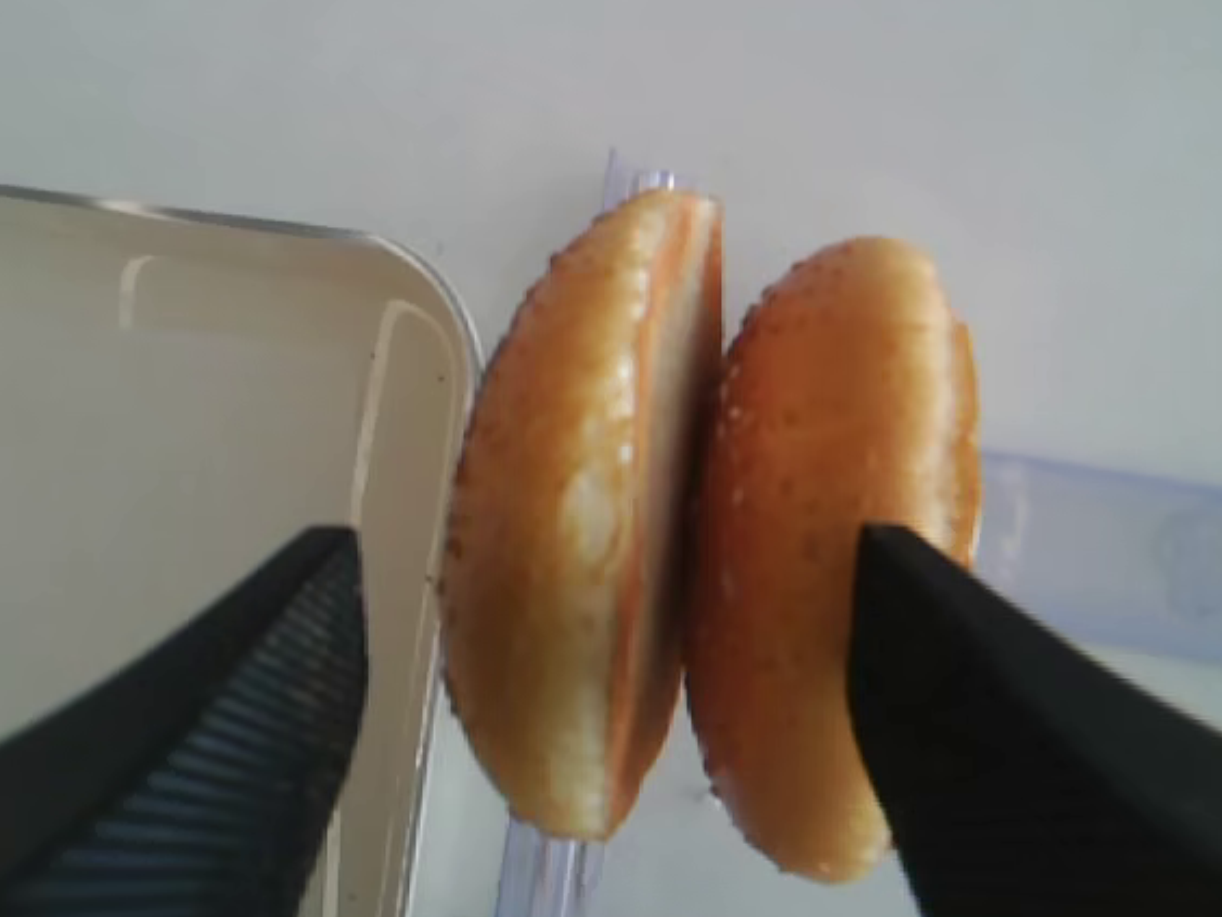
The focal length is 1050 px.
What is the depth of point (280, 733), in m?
0.094
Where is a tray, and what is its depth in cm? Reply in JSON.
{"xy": [150, 458], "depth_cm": 23.8}
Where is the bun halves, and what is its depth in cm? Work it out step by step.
Location: (713, 540)
Opposite edges: (778, 862), (884, 238)
Apparent size = √((884 − 778)² + (862 − 238)²) = 633 px
Actual size ≈ 8.3 cm
Distance = focal length × actual size ÷ apparent size = 1050 × 8.3 ÷ 633 = 13.8 cm
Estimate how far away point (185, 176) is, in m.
0.234
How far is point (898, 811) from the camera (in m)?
0.107
